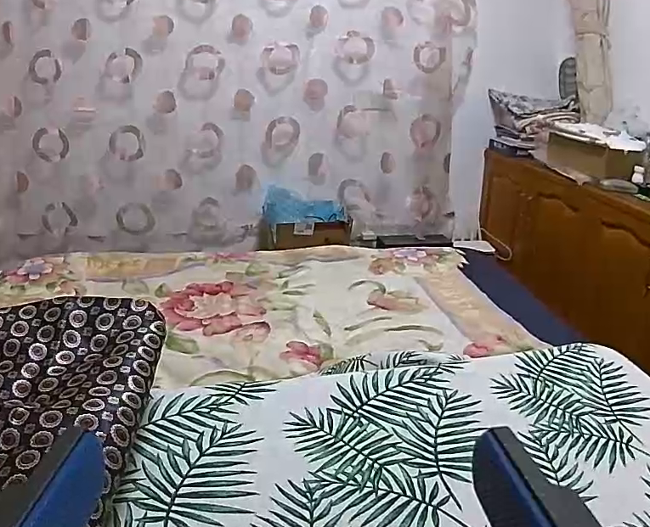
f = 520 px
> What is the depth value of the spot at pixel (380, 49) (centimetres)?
212.0 cm from the camera.
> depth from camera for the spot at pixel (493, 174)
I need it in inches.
About 93.6 in from the camera.
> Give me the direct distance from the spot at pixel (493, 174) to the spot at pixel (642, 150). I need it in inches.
Just about 30.5 in.
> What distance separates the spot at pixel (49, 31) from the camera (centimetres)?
I'd say 176.1 cm.
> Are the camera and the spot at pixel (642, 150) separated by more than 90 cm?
Yes
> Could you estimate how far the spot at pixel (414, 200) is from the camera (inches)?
It's 93.3 in away.
